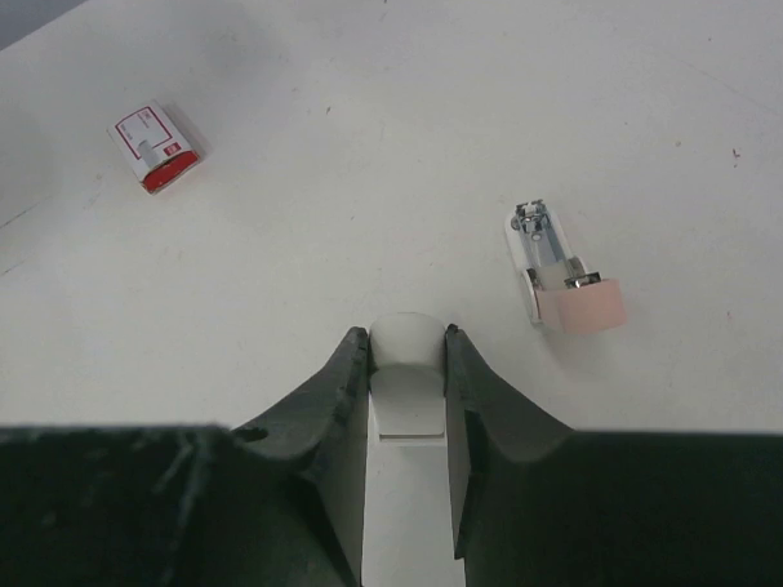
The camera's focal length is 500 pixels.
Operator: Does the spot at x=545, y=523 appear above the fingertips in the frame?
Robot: no
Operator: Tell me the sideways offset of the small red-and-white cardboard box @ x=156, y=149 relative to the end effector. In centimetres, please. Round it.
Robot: left: 16 centimetres
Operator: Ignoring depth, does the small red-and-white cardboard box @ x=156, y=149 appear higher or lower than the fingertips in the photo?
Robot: higher
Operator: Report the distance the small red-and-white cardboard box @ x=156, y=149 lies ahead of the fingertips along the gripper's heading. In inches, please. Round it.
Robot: 7 inches
